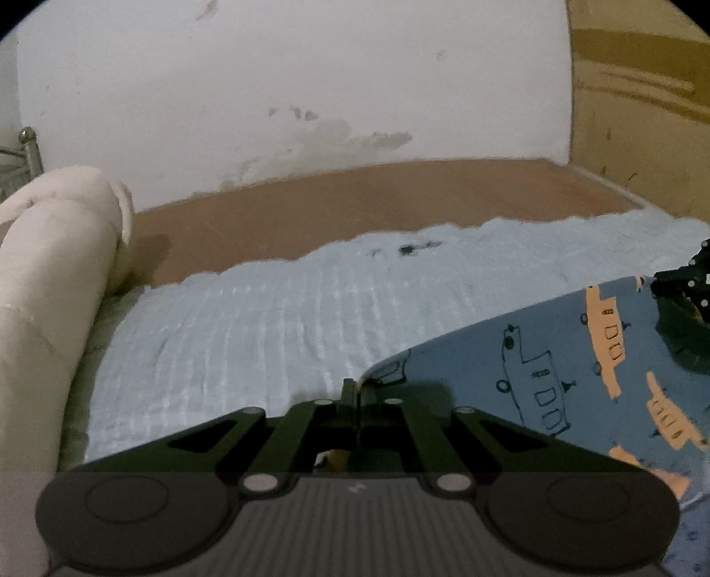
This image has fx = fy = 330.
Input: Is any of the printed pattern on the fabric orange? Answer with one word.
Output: Yes
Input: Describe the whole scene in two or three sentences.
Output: A black gripper at the bottom of the view is at the edge of a blue cloth with orange and outlined vehicle prints, which lies over a pale ribbed cover. A cream, rolled-looking padded item is on the left, and a black item with white dots shows at the right edge. Behind them are a brown surface, a white wall with peeling patches and a tan wall with a brown band.
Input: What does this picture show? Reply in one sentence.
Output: A black gripper is in front of a blue cloth printed with vehicles, on top of a pale ribbed cover in a room with worn walls.
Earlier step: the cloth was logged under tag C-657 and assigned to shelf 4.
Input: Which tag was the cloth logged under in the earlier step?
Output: The cloth was logged under tag C-657.
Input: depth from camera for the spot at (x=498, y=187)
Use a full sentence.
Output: The spot at (x=498, y=187) lies at roughly 80.7 centimeters from the camera.
